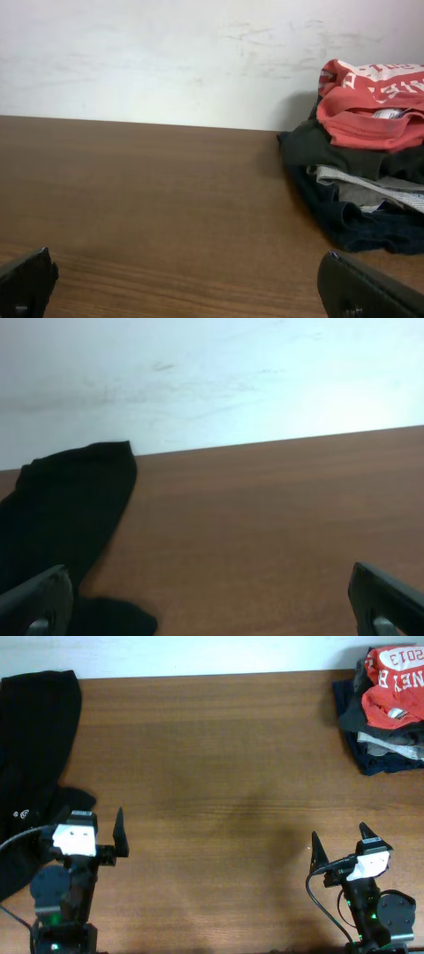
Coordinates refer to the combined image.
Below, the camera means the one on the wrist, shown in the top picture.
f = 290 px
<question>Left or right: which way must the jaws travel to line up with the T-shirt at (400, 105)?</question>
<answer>right</answer>
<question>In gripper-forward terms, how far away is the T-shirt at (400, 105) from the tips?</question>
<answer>258 mm</answer>
